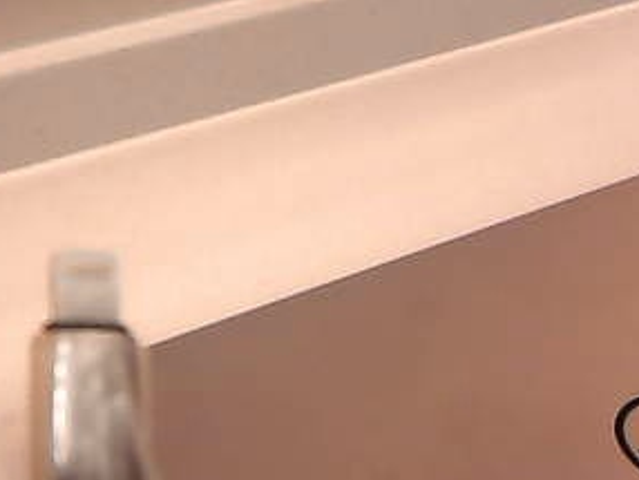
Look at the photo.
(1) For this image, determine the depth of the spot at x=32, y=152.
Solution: About 45.9 cm.
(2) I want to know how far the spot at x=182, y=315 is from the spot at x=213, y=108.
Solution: About 15.5 cm.
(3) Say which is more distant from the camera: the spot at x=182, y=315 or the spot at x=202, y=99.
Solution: The spot at x=202, y=99.
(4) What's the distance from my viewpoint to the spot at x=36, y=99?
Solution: About 44.6 cm.
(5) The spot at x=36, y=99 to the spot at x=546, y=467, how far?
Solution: About 27.5 cm.
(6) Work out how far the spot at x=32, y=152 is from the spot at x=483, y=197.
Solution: About 20.4 cm.
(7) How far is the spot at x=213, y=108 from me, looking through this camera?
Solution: About 49.9 cm.
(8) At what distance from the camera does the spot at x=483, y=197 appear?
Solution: About 44.6 cm.
